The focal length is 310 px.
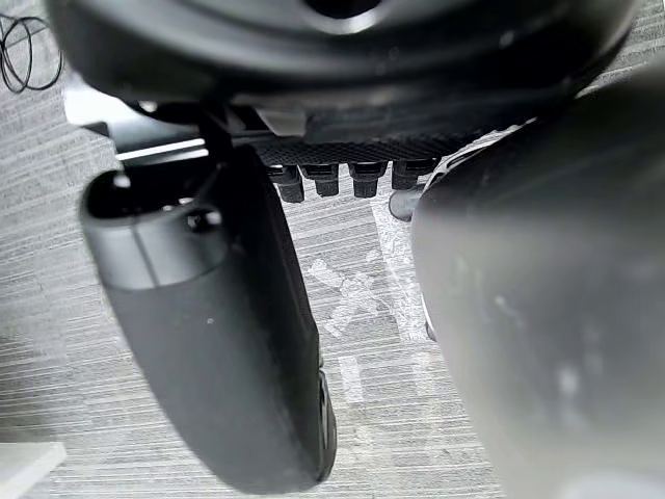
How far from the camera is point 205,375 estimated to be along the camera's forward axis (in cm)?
6.1

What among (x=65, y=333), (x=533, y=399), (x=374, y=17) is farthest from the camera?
(x=65, y=333)

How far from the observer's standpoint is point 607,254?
0.200ft

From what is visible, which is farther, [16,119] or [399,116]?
[16,119]

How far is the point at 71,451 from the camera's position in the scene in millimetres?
968

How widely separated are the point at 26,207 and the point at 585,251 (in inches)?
46.16

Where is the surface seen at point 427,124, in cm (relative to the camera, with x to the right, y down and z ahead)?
(1.7, -2.5, 6.1)

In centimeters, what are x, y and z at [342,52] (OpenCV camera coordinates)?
(0.0, -2.9, 4.5)

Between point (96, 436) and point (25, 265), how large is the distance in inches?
21.27

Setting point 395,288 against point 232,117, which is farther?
point 395,288

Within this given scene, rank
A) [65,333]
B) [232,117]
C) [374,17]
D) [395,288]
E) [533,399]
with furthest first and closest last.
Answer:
[65,333]
[395,288]
[533,399]
[232,117]
[374,17]

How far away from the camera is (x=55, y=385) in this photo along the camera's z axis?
0.925m

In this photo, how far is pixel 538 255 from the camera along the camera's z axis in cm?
7.2

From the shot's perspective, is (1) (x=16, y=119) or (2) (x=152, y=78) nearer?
(2) (x=152, y=78)

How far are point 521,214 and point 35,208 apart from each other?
1.129 meters

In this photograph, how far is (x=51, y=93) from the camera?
2.434 ft

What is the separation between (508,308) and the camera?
0.268 feet

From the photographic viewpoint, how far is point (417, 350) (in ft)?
2.292

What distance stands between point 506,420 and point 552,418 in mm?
17

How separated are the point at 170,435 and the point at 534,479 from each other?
104.1cm

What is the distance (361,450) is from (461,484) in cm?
24.6

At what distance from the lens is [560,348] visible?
7.3cm

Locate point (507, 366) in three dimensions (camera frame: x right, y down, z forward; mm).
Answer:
(47, 32, 87)
